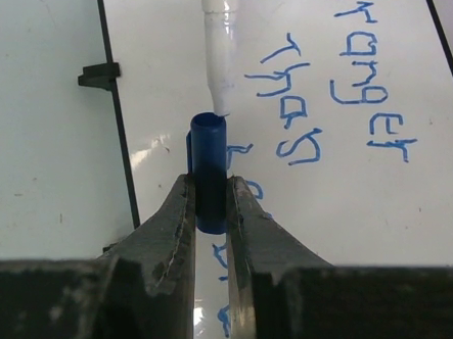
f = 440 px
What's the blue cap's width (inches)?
0.4 inches, roughly.
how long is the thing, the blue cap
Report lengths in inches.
Roughly 1.6 inches at its longest.
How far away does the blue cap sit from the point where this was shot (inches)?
Roughly 5.3 inches from the viewpoint.
